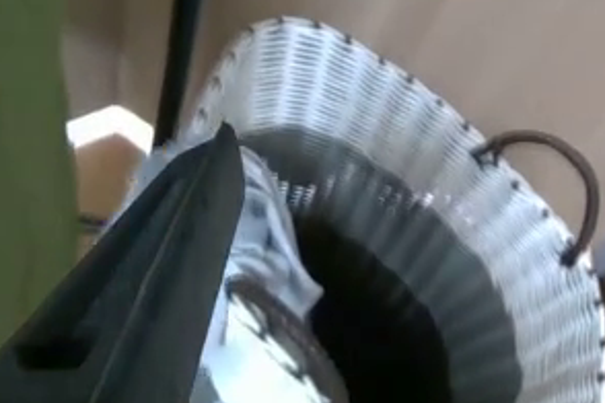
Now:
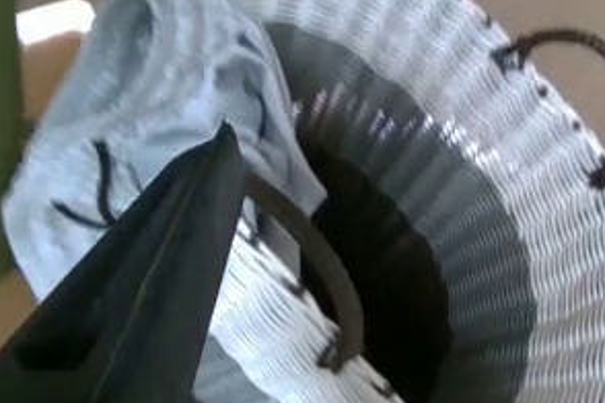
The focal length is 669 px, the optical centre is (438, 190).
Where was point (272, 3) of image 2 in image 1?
[283, 113]
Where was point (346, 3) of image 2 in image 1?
[346, 110]
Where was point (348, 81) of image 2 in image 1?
[353, 172]
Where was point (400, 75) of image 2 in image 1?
[396, 167]
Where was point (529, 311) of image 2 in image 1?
[516, 376]
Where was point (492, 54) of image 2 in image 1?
[471, 153]
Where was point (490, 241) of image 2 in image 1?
[482, 312]
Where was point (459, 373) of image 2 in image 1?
out of view
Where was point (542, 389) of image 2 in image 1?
out of view
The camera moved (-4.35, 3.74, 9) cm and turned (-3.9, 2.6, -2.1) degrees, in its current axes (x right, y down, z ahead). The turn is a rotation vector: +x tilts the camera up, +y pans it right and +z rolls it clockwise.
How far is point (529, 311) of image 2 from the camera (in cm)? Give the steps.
Match in image 1: (516, 376)
Lens distortion: small
Corrected for the turn = (516, 376) rotated by (3.9, -2.6, 2.1) degrees = (478, 329)
Shift in x = 478 - 529 = -51 px
Pixels from centre = 478 - 438 = 40 px
Depth = (focal length × move right - pixels from centre × move ahead) / shift = (669 × (-4.35) - 40 × 9) / (-51) = (-2910.15 - 360) / (-51) = -3270.15 / (-51) = 64.1 cm
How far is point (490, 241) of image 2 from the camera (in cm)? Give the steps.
Match in image 1: (482, 312)
Lens distortion: small
Corrected for the turn = (482, 312) rotated by (3.9, -2.6, 2.1) degrees = (448, 266)
Shift in x = 448 - 490 = -42 px
Pixels from centre = 448 - 438 = 10 px
Depth = (focal length × move right - pixels from centre × move ahead) / shift = (669 × (-4.35) - 10 × 9) / (-42) = (-2910.15 - 90) / (-42) = -3000.15 / (-42) = 71.4 cm
